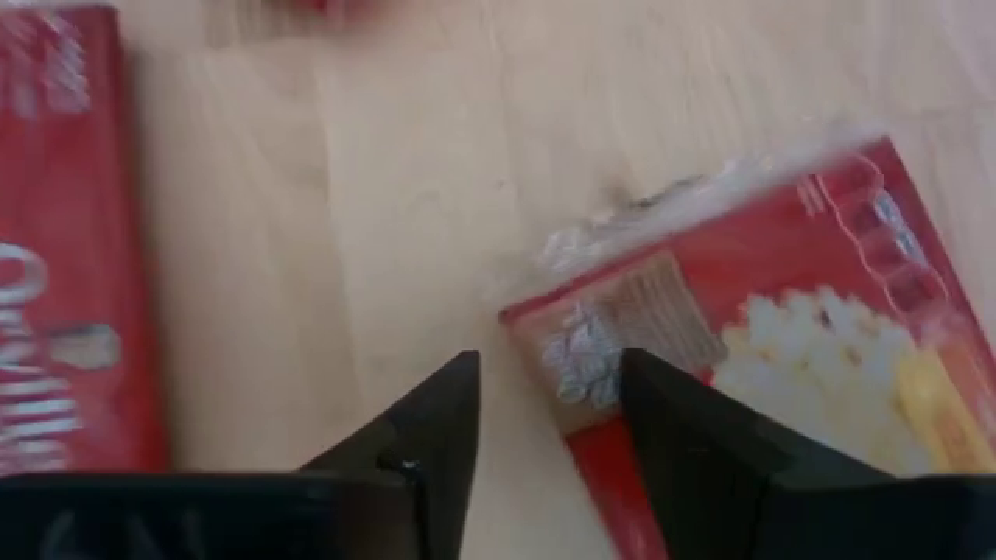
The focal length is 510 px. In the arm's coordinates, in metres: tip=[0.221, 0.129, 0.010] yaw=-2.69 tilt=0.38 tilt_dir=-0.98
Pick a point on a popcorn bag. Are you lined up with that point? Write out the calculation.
Popcorn bag: at (81, 419)
Spot straight below the gripper: (549, 367)
Error right in the picture ≈ -0.108 m
Error up in the picture ≈ -0.014 m
Picture right, in the arm's axes = (cos(yaw), sin(yaw)) = (cos(-2.69), sin(-2.69)) = (-0.900, -0.436)
Picture up, in the arm's axes = (-sin(yaw), cos(yaw)) = (0.436, -0.900)
Move = error right × picture right + error up × picture up = -0.108 × (-0.900, -0.436) + (-0.014) × (0.436, -0.900) = (0.091, 0.060) m
Goal = tip + move = (0.221, 0.129) + (0.091, 0.060) = (0.312, 0.189) m
Length of the move = √(0.091² + 0.060²) = 0.109 m
Lined up (within 0.02 m)? 0.109 ≥ 0.02, so no
